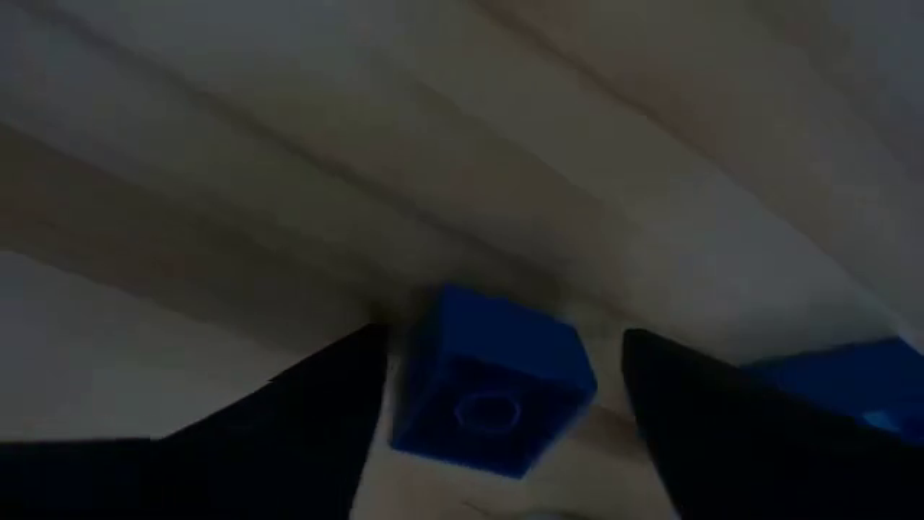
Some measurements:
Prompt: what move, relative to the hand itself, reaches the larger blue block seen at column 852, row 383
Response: Right: 8.2 cm / down: 1.0 cm / back: 0.2 cm

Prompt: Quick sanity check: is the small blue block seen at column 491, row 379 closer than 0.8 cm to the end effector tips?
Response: No

